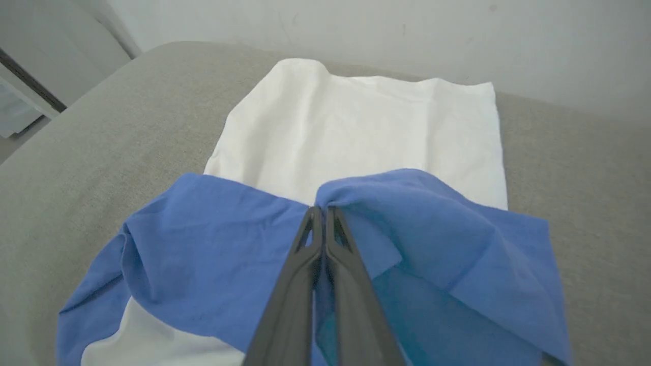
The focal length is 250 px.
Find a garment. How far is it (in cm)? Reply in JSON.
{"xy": [457, 255], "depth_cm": 13.6}
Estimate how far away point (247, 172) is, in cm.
24.2
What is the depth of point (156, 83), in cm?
40.0
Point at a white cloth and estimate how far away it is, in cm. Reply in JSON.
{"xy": [322, 127], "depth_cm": 27.9}
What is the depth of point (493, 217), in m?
0.182
